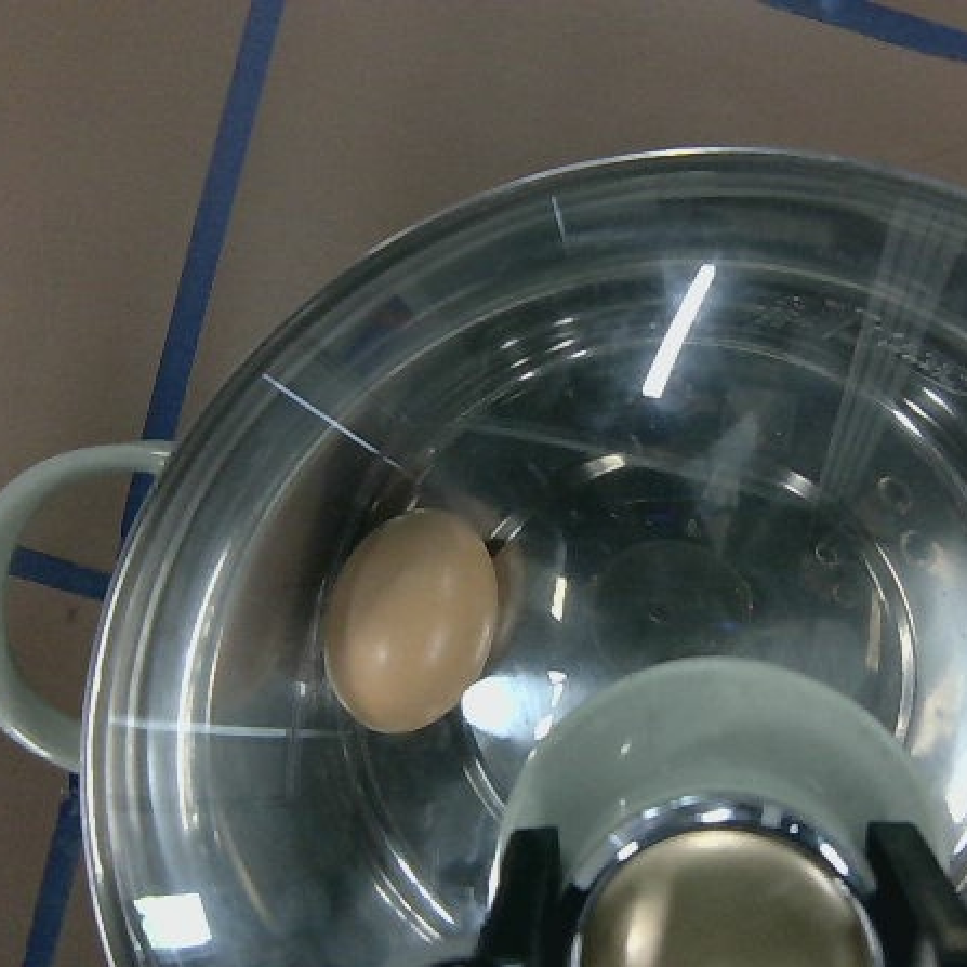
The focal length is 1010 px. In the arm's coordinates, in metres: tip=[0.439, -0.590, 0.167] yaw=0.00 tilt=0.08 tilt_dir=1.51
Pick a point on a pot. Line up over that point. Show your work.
Pot: at (812, 416)
Spot straight below the gripper: (710, 881)
Offset right in the image ≈ 0.037 m
Offset up in the image ≈ 0.081 m
Image right, in the arm's axes = (cos(yaw), sin(yaw)) = (cos(0.00), sin(0.00)) = (1.000, 0.000)
Image up, in the arm's axes = (-sin(yaw), cos(yaw)) = (0.000, 1.000)
Move = offset right × image right + offset up × image up = 0.037 × (1.000, 0.000) + 0.081 × (0.000, 1.000) = (0.037, 0.081) m
Goal = tip + move = (0.439, -0.590) + (0.037, 0.081) = (0.476, -0.509) m
Distance to move = √(0.037² + 0.081²) = 0.089 m
Lined up already (within 0.02 m)? 0.089 ≥ 0.02, so no
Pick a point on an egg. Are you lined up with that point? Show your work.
Egg: at (412, 600)
Spot straight below the gripper: (710, 881)
Offset right in the image ≈ -0.066 m
Offset up in the image ≈ 0.036 m
Image right, in the arm's axes = (cos(yaw), sin(yaw)) = (cos(0.00), sin(0.00)) = (1.000, 0.000)
Image up, in the arm's axes = (-sin(yaw), cos(yaw)) = (0.000, 1.000)
Move = offset right × image right + offset up × image up = -0.066 × (1.000, 0.000) + 0.036 × (0.000, 1.000) = (-0.066, 0.036) m
Goal = tip + move = (0.439, -0.590) + (-0.066, 0.036) = (0.373, -0.554) m
Distance to move = √((-0.066)² + 0.036²) = 0.075 m
Lined up (within 0.02 m)? 0.075 ≥ 0.02, so no
